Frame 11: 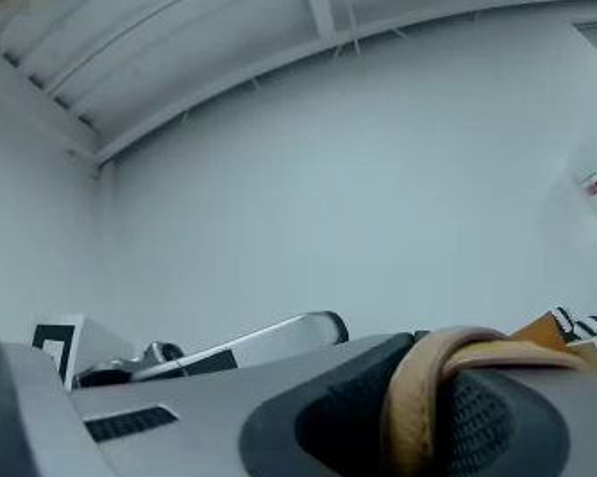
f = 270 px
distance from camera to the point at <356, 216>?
1.37 m
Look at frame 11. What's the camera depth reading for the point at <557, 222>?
0.96 m
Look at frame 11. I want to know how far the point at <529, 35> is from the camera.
1.17 m
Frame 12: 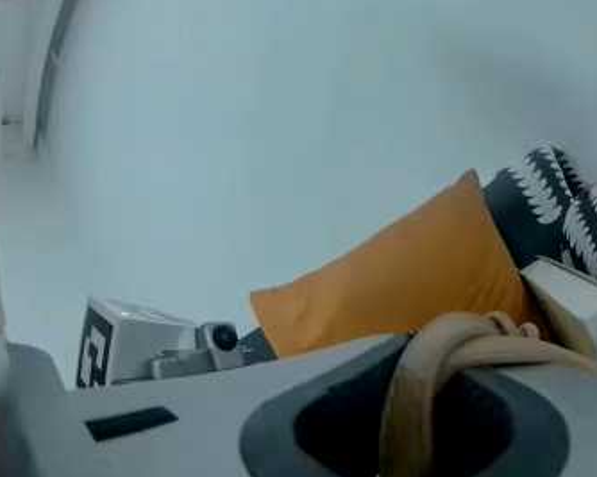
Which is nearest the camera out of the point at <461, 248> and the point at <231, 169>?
the point at <461, 248>
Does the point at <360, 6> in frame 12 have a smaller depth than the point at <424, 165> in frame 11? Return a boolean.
true
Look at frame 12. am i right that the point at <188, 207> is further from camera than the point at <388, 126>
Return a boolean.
true
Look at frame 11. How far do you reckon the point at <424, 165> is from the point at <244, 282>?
1.16 m
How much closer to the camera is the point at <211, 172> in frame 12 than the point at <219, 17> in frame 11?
0.58 m
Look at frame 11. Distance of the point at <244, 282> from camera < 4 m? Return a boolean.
true
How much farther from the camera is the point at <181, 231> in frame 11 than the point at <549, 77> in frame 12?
1.46 m
